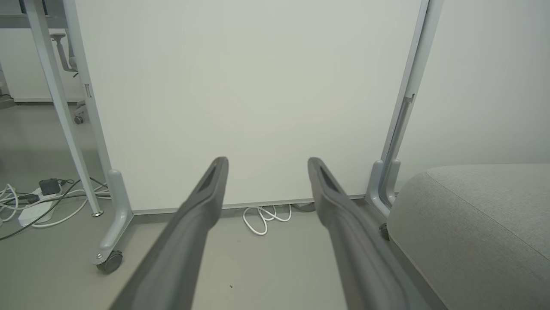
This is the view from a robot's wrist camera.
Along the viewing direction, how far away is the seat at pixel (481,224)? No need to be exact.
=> around 0.40 m
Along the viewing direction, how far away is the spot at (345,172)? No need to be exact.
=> around 0.83 m
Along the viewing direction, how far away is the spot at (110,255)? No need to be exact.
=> around 0.60 m
